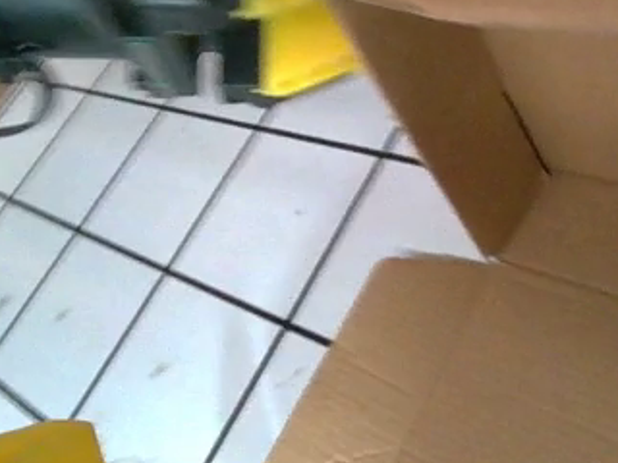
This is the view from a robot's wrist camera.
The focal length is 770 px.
depth to the spot at (617, 369): 10.8 in
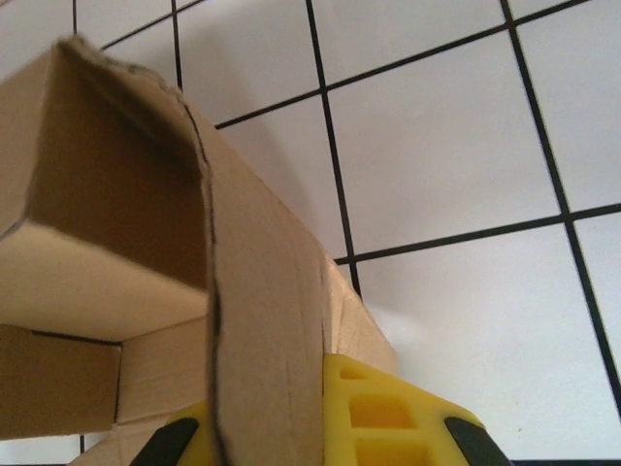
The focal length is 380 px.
depth to the spot at (272, 101): 9.2 in
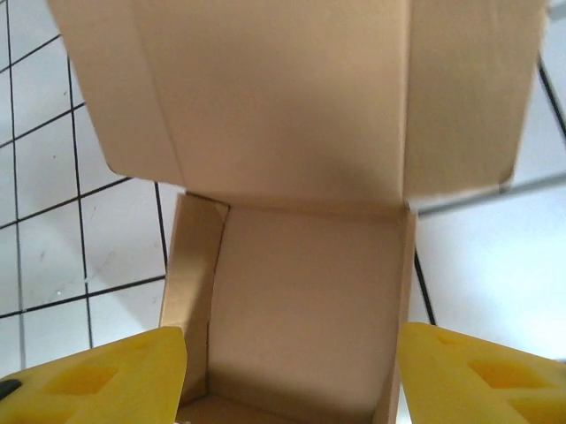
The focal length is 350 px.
depth to the spot at (183, 313): 9.9 in
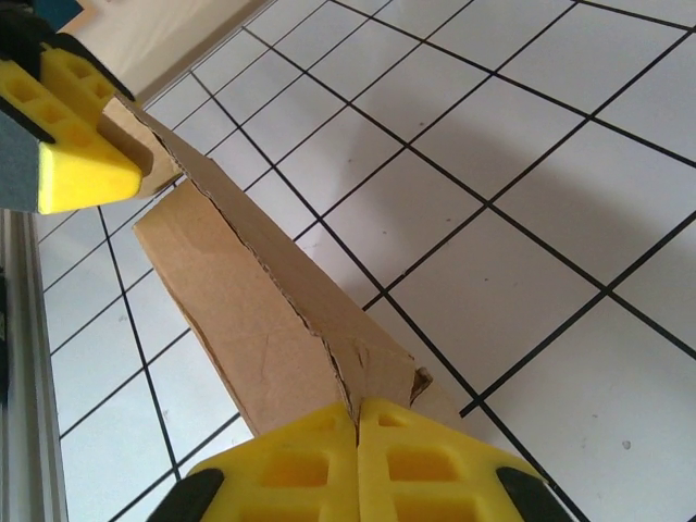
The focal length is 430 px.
depth to the spot at (408, 209): 13.5 in
